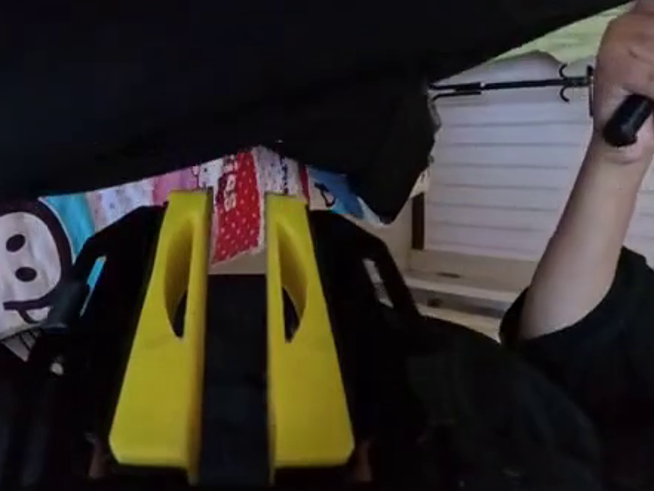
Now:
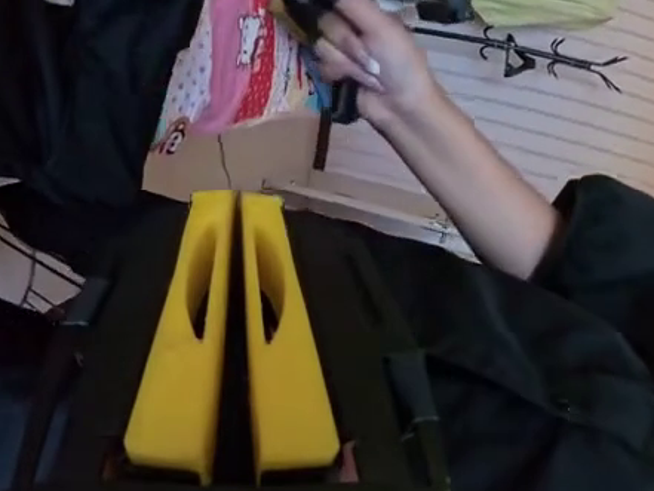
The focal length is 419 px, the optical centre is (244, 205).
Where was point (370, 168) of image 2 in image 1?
[474, 243]
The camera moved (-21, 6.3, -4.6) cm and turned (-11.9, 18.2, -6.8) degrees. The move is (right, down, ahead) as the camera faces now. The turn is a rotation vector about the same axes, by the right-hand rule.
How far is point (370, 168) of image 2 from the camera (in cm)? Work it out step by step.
Same point in image 1: (474, 243)
Lens distortion: too large to triangulate
Depth ≈ 235.2 cm
